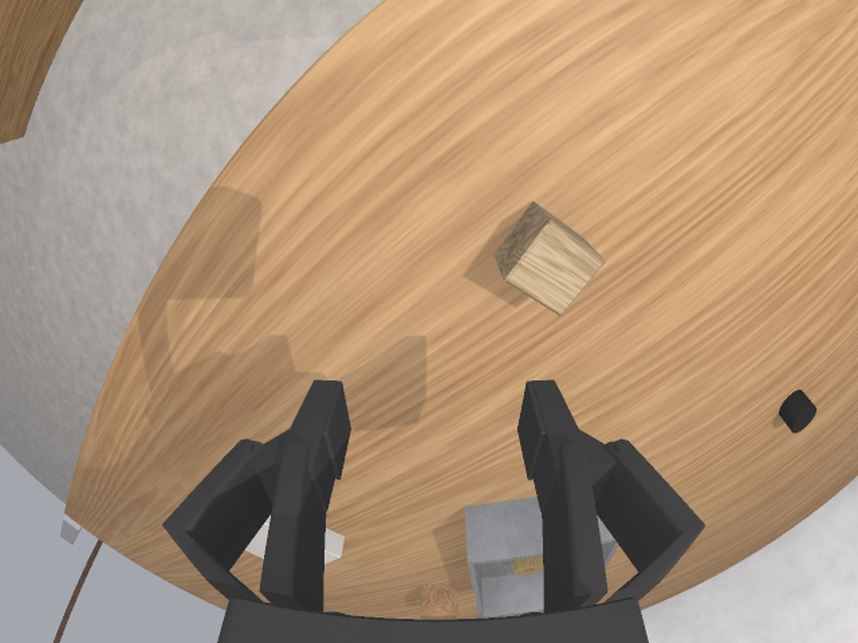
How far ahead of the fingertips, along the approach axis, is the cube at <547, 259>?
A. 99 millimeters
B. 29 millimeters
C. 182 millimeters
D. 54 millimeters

D

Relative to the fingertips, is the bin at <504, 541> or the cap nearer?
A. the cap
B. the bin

B

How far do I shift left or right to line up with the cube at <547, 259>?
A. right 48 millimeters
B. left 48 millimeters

A

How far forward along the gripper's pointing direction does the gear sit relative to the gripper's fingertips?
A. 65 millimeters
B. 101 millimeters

A

